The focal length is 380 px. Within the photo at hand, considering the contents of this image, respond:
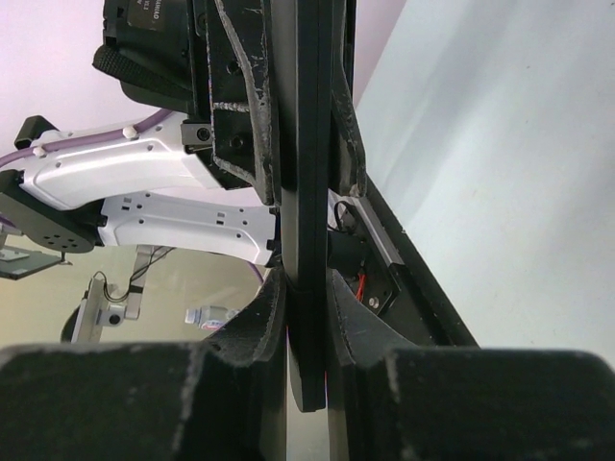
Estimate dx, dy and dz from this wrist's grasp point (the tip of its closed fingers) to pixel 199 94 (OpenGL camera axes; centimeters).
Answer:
(-5.0, 8.0, -2.2)

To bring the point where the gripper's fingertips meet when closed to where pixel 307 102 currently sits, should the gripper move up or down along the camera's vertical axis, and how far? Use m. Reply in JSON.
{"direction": "up", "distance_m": 0.049}

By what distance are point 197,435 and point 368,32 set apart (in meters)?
0.72

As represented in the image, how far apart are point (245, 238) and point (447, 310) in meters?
0.24

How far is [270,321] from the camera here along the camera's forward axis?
0.09m

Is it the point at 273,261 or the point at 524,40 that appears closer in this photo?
the point at 524,40

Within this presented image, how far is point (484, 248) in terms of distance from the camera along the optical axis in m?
0.36

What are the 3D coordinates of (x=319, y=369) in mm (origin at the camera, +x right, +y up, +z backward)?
(3, -46, -126)

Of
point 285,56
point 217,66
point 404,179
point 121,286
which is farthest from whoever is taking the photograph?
point 121,286

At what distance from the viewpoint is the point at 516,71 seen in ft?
1.19

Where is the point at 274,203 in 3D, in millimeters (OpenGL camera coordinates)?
(-10, 8, -100)

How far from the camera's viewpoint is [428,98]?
1.597 ft

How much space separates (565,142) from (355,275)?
0.30 m

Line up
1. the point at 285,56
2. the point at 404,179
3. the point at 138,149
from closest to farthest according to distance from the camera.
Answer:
the point at 285,56 < the point at 138,149 < the point at 404,179

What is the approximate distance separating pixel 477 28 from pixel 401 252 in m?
0.28

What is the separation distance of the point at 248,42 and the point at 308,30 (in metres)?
0.03

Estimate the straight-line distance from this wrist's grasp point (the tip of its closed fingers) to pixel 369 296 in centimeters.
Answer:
36.4

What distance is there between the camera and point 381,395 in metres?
0.04

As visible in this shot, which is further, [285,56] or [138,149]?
[138,149]

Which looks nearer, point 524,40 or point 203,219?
point 524,40

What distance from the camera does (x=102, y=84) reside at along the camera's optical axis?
2.079 ft

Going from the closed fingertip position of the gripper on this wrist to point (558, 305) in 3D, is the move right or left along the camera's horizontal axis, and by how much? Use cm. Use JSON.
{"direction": "right", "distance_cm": 18.8}

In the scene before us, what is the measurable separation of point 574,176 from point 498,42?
7.32 inches

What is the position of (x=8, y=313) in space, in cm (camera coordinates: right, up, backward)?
(-87.6, -23.3, -107.1)

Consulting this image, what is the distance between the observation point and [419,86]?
1.667ft

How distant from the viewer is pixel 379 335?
0.267 feet

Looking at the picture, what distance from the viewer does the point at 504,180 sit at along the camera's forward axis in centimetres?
35.1
